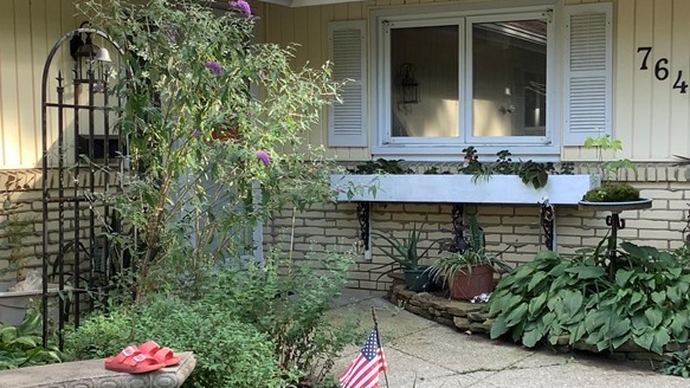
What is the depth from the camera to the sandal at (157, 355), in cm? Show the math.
Edge pixels: (135, 365), (179, 356)
True size across the view ~ 17.1 cm
Size in pixels = sqrt((179 - 135)**2 + (365 - 356)**2) = 45 px
Focal length ~ 1080 px
Depth = focal length * true size / size in pixels = 1080 * 17.1 / 45 = 410.4 cm
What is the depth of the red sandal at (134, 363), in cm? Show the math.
Edge pixels: (104, 362), (163, 362)
True size across the view ~ 23.3 cm
Size in pixels = 163 - 104 = 59 px
Depth = focal length * true size / size in pixels = 1080 * 23.3 / 59 = 426.5 cm
